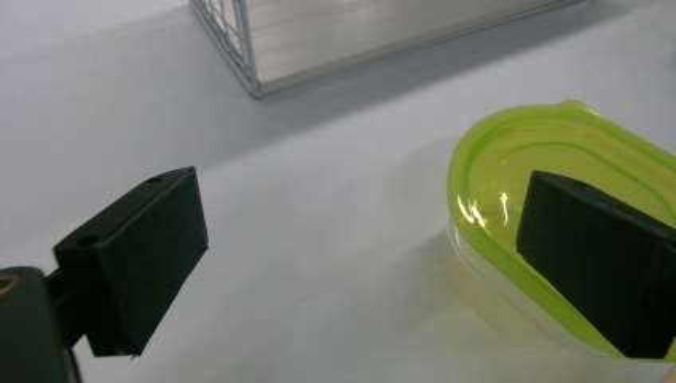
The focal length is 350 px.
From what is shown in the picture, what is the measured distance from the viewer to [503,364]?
15.3 cm

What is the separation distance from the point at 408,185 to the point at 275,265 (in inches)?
3.62

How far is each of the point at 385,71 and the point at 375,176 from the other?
0.108 meters

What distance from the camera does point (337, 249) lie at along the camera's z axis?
0.593 feet

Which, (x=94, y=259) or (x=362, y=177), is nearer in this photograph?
(x=94, y=259)

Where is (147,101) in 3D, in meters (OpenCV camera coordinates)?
(-0.132, -0.063, 0.238)

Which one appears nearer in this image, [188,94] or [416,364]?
[416,364]

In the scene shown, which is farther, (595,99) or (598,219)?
(595,99)

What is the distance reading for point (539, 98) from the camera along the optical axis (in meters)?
0.269

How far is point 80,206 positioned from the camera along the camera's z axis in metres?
0.187

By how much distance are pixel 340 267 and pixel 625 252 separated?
0.123 metres

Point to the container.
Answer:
(509, 147)

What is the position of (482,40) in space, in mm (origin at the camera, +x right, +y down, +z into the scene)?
(130, -137, 311)

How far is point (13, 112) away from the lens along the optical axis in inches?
8.86

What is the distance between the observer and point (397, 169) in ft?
0.708

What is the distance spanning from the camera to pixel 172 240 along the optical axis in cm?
8.3

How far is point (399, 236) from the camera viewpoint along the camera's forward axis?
0.616 feet
